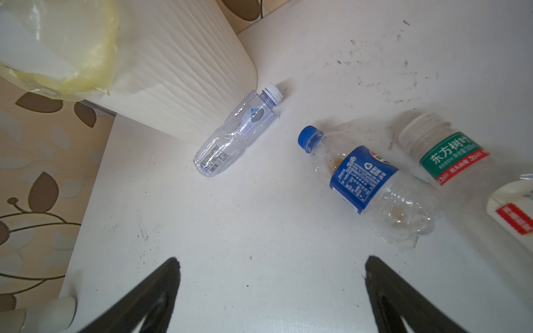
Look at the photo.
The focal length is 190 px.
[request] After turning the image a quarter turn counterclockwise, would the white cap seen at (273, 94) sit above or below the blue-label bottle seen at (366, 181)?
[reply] below
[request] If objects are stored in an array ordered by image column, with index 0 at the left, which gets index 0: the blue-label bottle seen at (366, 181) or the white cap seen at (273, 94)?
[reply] the white cap
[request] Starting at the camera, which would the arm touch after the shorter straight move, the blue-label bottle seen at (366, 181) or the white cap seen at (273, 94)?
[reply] the blue-label bottle
